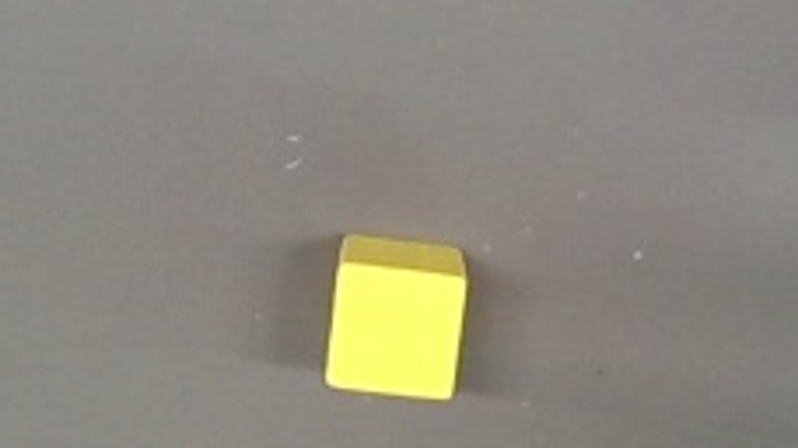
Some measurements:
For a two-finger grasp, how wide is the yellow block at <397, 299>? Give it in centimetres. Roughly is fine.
Somewhere near 5 centimetres.
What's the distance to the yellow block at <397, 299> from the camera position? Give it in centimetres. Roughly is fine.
Around 52 centimetres.
